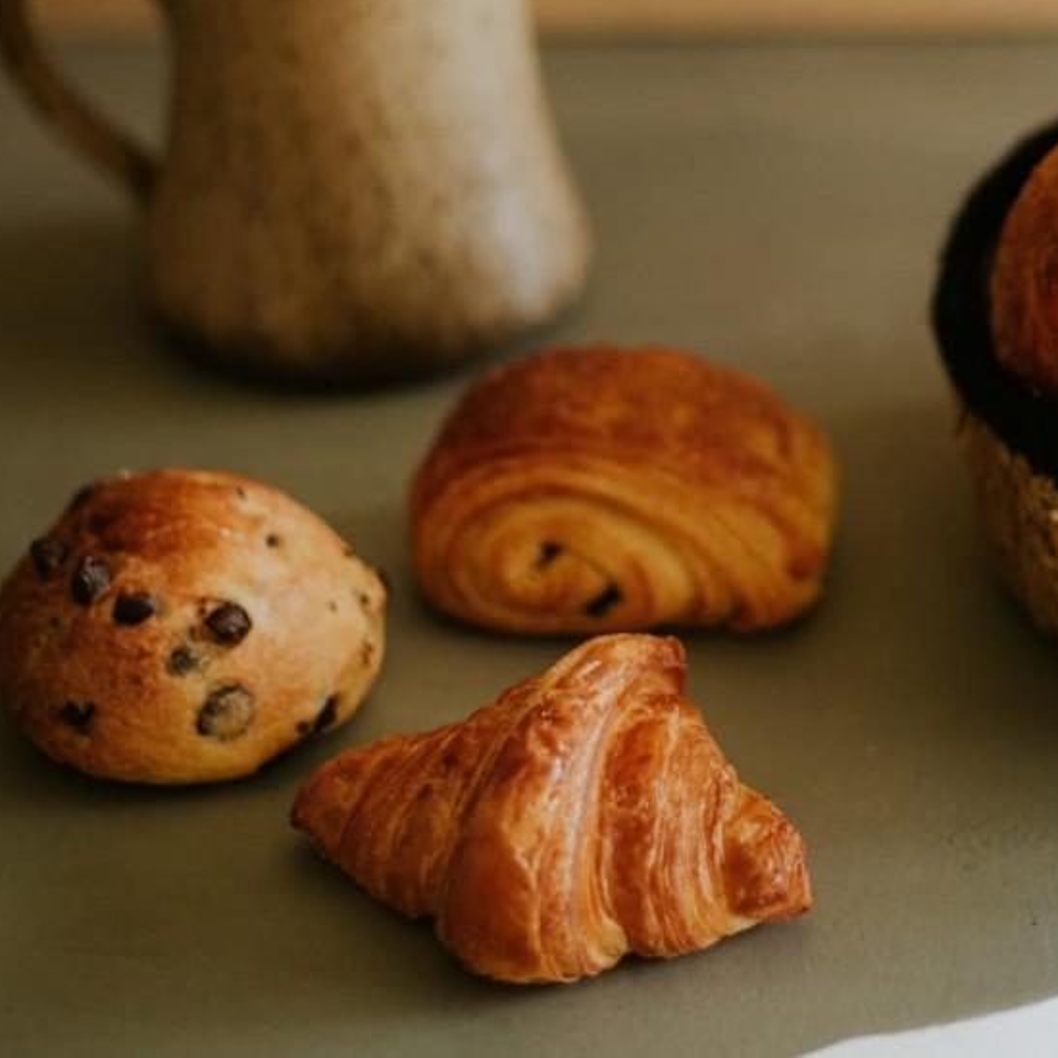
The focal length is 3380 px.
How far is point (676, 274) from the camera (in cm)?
102.3
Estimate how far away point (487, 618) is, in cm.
84.1
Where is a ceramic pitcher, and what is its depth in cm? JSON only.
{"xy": [327, 104], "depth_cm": 90.7}
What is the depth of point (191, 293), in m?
0.942
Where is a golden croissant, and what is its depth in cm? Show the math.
Position in the image: (562, 822)
Edge pixels: (291, 818), (793, 828)
Apparent span = √((793 − 291)² + (828 − 818)²) = 502 px
Physical span ≈ 10.9 cm
Depth = focal length × physical span / apparent span = 3380 × 10.9 / 502 = 73.4 cm
